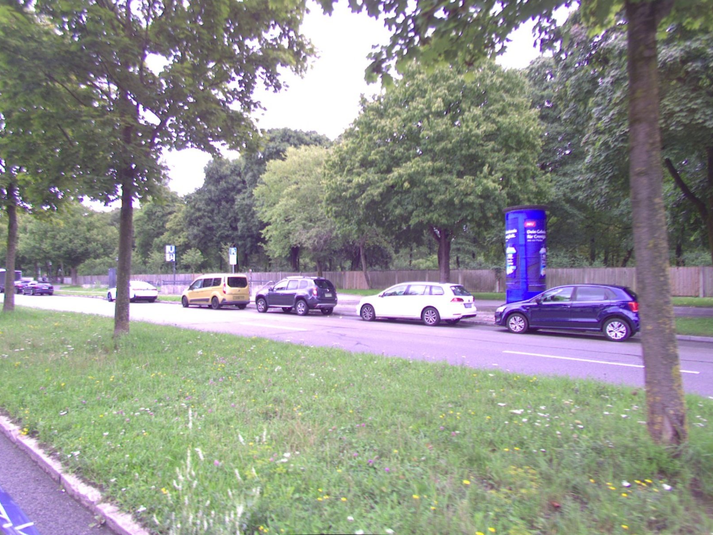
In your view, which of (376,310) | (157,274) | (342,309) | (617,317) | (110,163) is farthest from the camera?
(157,274)

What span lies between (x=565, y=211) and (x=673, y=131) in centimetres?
3320

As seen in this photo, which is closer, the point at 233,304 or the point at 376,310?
the point at 376,310

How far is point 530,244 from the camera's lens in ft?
52.4

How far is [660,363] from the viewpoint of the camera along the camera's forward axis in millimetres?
8221

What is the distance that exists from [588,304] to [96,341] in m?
11.5

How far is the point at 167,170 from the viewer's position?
750 cm

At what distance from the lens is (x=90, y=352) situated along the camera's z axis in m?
7.36

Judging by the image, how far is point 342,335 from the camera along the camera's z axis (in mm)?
12137

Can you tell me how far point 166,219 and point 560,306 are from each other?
241ft

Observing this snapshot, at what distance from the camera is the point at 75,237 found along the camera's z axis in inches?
2241

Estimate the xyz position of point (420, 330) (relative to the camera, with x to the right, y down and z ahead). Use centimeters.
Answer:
(206, 197, 1449)

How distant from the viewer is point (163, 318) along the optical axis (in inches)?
709

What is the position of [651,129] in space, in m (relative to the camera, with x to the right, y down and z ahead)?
(1.89, -0.86, 2.92)

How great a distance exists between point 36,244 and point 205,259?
71.9ft

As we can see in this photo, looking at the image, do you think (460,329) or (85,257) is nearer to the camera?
(460,329)

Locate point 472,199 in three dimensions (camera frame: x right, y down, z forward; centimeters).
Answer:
(496, -286, 1929)

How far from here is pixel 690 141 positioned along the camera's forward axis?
34.7 feet

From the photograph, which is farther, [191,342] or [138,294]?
[138,294]

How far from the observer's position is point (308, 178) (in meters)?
43.7

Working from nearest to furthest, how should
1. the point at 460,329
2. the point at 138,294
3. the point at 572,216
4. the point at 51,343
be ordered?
the point at 51,343, the point at 460,329, the point at 138,294, the point at 572,216

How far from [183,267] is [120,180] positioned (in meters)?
63.6

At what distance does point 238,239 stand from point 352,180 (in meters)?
41.6
